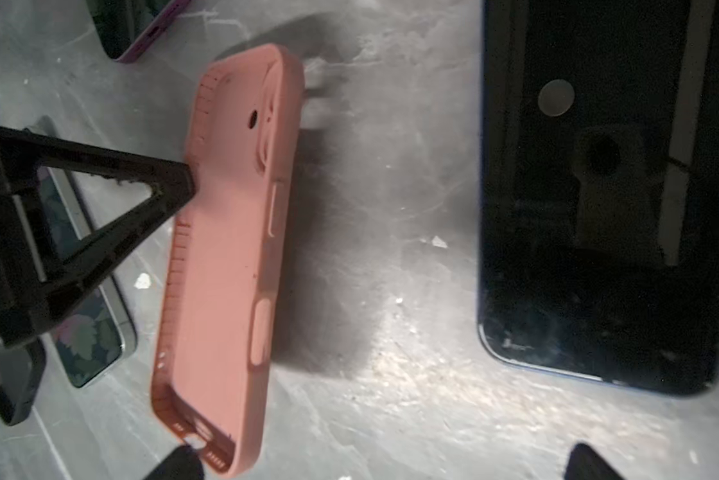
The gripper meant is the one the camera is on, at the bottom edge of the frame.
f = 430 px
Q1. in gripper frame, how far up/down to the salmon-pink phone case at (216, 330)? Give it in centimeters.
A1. 2.9 down

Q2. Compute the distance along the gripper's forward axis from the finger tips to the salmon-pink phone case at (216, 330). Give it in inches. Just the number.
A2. 3.0

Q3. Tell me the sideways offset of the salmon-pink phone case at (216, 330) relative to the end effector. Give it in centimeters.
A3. 6.3 left

